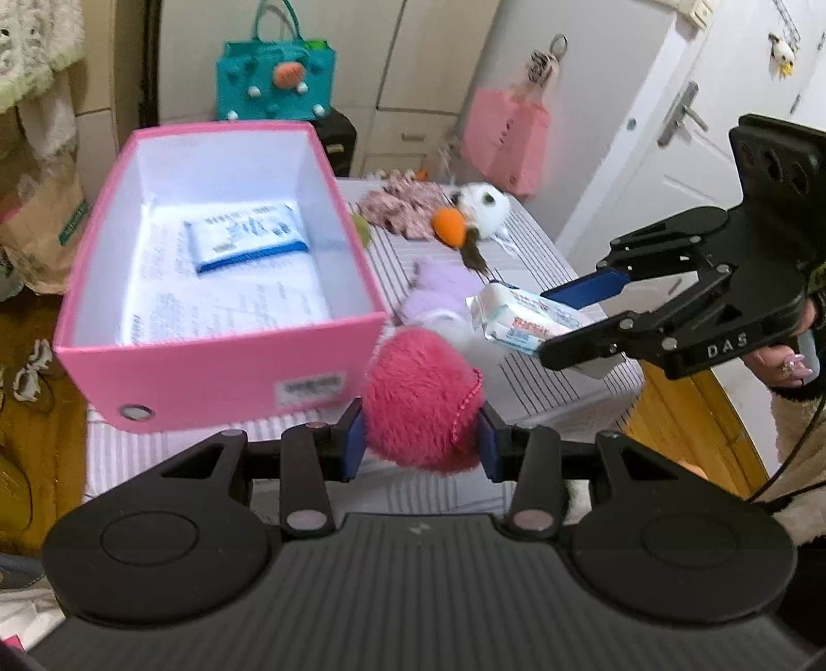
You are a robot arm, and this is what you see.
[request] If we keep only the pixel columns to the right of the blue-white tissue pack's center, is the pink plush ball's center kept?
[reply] yes
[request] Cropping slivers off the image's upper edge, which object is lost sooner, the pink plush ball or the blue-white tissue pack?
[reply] the blue-white tissue pack
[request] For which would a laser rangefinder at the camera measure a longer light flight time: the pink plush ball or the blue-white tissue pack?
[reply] the blue-white tissue pack
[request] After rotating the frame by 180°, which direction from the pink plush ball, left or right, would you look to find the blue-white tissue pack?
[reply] right
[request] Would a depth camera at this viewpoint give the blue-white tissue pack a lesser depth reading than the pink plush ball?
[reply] no
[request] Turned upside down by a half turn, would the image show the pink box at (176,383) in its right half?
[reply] yes
